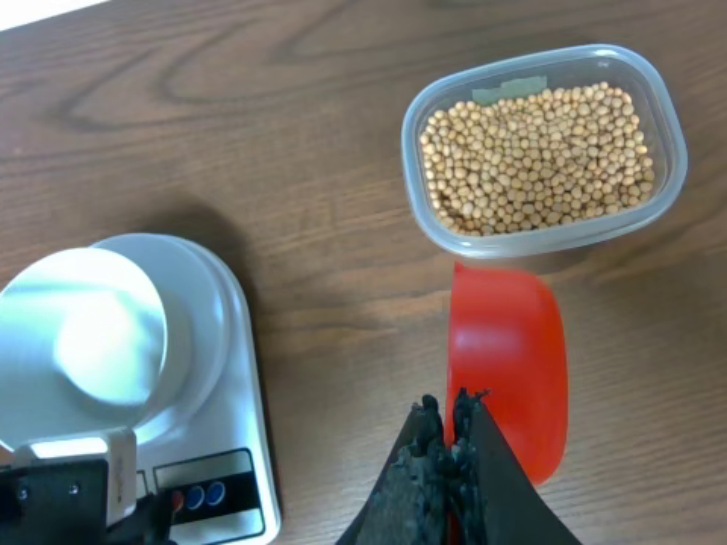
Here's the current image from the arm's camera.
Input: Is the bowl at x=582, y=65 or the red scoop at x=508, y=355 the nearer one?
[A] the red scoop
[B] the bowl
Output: A
